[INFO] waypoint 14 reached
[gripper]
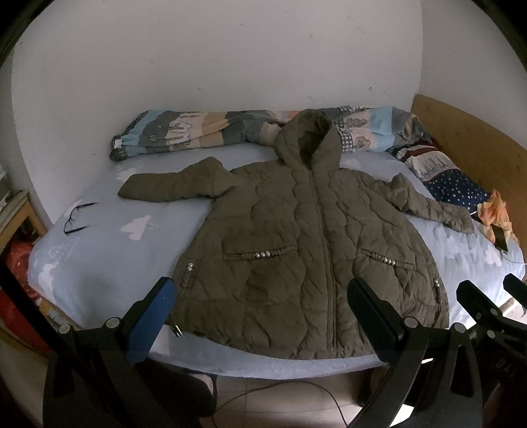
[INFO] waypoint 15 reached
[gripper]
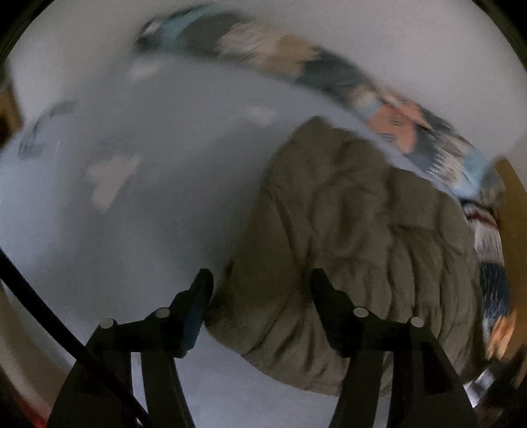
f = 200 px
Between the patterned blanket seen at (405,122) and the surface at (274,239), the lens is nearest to the surface at (274,239).
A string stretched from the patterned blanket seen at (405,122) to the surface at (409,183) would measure 20 inches.
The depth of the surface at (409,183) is 8 inches.
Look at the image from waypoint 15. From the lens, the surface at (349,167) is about 8 inches away.
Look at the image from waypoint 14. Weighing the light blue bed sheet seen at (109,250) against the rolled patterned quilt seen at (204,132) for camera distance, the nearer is the light blue bed sheet.
